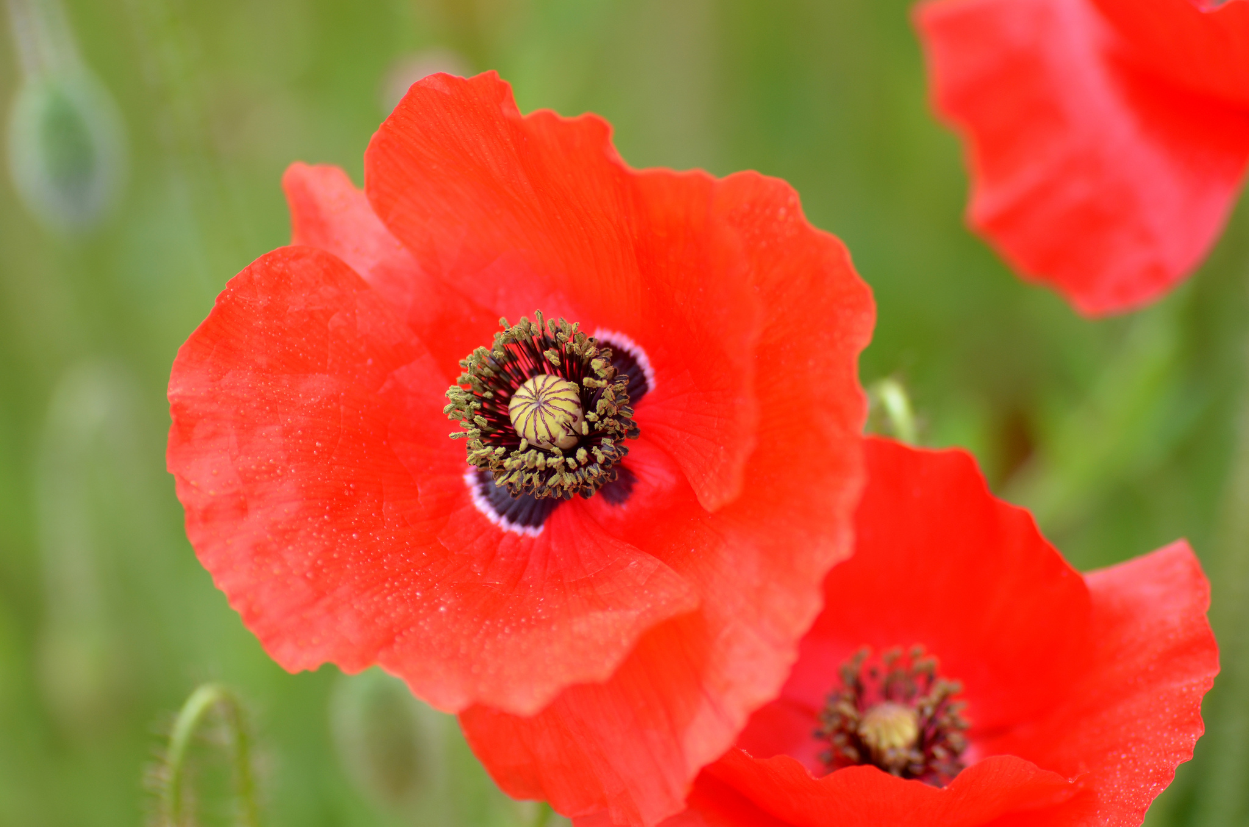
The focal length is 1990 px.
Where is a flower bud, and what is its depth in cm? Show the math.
Position in the image: (66, 150)
Edge pixels: (58, 74), (74, 233)
Apparent size = sqrt((74 - 58)^2 + (233 - 74)^2) = 160 px
Real size ≈ 2.1 cm
Depth = focal length * real size / apparent size = 1990 * 2.1 / 160 = 26.1 cm
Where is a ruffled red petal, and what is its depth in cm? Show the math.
Position in the image: (379, 506)
Edge pixels: (191, 338), (600, 679)
Apparent size = sqrt((600 - 191)^2 + (679 - 338)^2) = 533 px
Real size ≈ 4.5 cm
Depth = focal length * real size / apparent size = 1990 * 4.5 / 533 = 16.8 cm
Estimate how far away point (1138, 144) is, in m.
0.216
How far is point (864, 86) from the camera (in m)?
0.345
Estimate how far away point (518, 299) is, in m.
0.184
